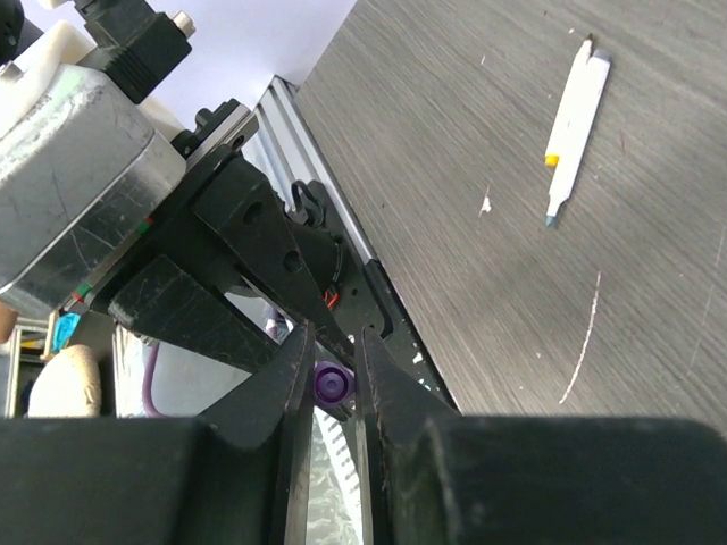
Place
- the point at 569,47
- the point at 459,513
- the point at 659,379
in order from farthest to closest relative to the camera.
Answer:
the point at 569,47 → the point at 659,379 → the point at 459,513

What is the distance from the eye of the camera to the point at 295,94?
23.08 inches

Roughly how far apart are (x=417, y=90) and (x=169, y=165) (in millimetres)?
370

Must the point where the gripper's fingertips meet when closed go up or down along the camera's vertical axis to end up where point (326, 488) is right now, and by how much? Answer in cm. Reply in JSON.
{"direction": "down", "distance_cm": 16.0}

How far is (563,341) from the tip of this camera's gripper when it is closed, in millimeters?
192

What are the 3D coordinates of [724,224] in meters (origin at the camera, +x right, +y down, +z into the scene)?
(0.177, -0.024, 0.247)

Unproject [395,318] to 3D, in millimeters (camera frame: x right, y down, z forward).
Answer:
(25, 37, 392)

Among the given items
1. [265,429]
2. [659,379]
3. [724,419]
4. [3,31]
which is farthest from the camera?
[659,379]

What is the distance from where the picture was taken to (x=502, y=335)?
0.321m

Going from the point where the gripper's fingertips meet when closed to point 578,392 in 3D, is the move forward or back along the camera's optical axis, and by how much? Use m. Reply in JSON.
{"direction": "forward", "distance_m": 0.130}

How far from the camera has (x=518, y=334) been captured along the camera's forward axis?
1.027 ft

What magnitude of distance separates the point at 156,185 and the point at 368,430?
0.063 m

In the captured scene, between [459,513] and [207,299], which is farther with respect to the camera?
[207,299]

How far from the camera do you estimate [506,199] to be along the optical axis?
1.118 feet

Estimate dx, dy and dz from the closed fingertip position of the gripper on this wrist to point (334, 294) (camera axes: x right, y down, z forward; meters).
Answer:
(-0.017, 0.000, 0.294)

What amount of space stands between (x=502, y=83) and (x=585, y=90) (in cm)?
7.1

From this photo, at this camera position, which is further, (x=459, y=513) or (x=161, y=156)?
(x=161, y=156)

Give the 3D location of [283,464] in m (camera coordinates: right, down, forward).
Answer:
(-0.011, 0.027, 0.068)

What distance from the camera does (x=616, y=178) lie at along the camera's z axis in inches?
11.41

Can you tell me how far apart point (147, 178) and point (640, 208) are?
26.7cm

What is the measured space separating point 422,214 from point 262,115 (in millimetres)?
337

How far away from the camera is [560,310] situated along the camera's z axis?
0.297 metres

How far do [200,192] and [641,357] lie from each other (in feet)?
0.772

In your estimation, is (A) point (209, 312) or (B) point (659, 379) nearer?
(A) point (209, 312)

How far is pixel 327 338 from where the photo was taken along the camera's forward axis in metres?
0.197

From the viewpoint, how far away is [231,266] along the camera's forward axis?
0.530ft

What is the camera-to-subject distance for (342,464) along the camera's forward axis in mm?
396
